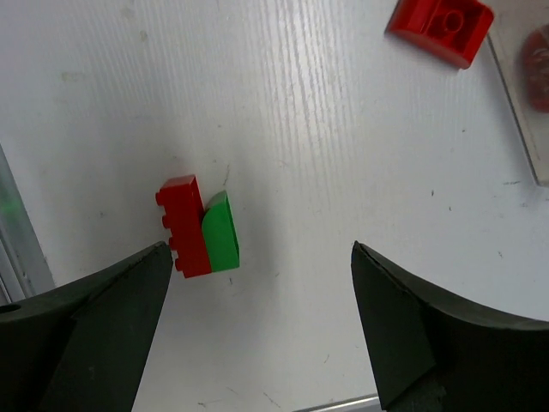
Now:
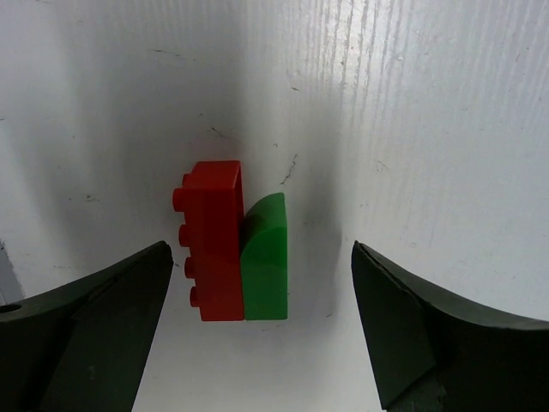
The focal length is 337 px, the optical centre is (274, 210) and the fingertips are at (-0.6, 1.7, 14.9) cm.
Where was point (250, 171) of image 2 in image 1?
[201, 179]
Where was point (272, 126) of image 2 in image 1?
[210, 150]
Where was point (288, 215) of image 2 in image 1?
[231, 204]
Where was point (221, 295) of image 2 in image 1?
[195, 258]
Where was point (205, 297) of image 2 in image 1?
[185, 262]
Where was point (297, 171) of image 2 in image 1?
[231, 175]
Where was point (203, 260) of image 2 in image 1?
[181, 238]
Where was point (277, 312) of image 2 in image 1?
[232, 263]
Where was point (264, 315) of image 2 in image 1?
[224, 267]
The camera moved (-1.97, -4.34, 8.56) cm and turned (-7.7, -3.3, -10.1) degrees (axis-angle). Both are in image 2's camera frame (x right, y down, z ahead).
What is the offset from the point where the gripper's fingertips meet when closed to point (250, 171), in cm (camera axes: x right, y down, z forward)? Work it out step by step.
Same point in image 1: (201, 179)
Lens distortion: small
With the camera's turn undone = (201, 179) rotated by (7.7, 3.3, 10.1) degrees = (230, 122)
Parallax in y = 122 - 171 = -49 px
Pixels from centre = 122 - 210 = -88 px
Depth = (focal length * move down - pixels from centre * move ahead) / parallax = (337 * (-4.34) - (-88) * 8.56) / (-49) = (-1462.58 - (-753.28)) / (-49) = -709.3 / (-49) = 14.5 cm
Right of the camera = (x - centre x) * depth / focal length = (250 - 274) * 14.5 / 337 = -1.0 cm
Down from the camera = (y - centre y) * depth / focal length = (171 - 210) * 14.5 / 337 = -1.7 cm
Offset = (right, down, depth) - fingertips = (-1.0, -1.7, 14.5) - (-0.6, 1.7, 14.9) = (-0.4, -3.4, -0.4) cm
Would closing now pinch that exact spot? no
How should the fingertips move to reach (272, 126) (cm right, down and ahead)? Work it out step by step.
Same point in image 1: (210, 150)
Lens distortion: small
With the camera's turn undone = (210, 150) rotated by (7.7, 3.3, 10.1) degrees = (244, 94)
Parallax in y = 94 - 126 = -32 px
Pixels from centre = 94 - 210 = -116 px
Depth = (focal length * move down - pixels from centre * move ahead) / parallax = (337 * (-4.34) - (-116) * 8.56) / (-32) = (-1462.58 - (-992.96)) / (-32) = -469.62 / (-32) = 14.7 cm
Right of the camera = (x - centre x) * depth / focal length = (272 - 274) * 14.7 / 337 = -0.1 cm
Down from the camera = (y - centre y) * depth / focal length = (126 - 210) * 14.7 / 337 = -3.7 cm
Offset = (right, down, depth) - fingertips = (-0.1, -3.7, 14.7) - (-0.6, 1.7, 14.9) = (0.5, -5.4, -0.2) cm
Would closing now pinch that exact spot? no
